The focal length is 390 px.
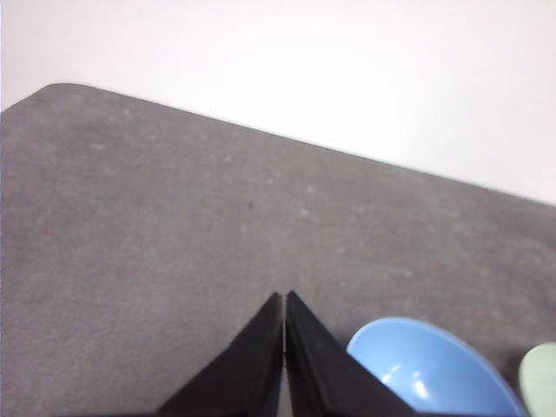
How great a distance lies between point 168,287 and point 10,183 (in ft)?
0.689

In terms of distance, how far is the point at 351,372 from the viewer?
7.7cm

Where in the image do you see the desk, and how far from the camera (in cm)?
(173, 217), 44.2 cm

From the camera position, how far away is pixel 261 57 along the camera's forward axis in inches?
26.46

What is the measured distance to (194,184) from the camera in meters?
0.515

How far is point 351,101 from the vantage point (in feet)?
2.371

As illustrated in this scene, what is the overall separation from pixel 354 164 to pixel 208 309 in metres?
0.470

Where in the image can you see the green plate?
[544, 382]

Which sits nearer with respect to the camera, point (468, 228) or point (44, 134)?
point (44, 134)

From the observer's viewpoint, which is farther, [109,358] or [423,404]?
[423,404]

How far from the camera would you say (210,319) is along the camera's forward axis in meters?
0.338

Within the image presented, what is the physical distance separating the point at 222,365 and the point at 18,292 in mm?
297

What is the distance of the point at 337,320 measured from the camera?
0.384 m

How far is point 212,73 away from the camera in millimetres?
682

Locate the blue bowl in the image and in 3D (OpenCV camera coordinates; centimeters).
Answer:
(430,369), at (12.2, 13.5, 33.3)

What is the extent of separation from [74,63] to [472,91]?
2.286 feet

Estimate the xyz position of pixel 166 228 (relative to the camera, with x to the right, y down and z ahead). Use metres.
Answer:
(-0.126, 0.021, 0.422)

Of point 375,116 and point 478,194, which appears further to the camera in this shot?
point 478,194

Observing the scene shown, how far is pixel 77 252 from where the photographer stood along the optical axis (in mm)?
358

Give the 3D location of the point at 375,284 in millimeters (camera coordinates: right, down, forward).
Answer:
(104, 86, 449)
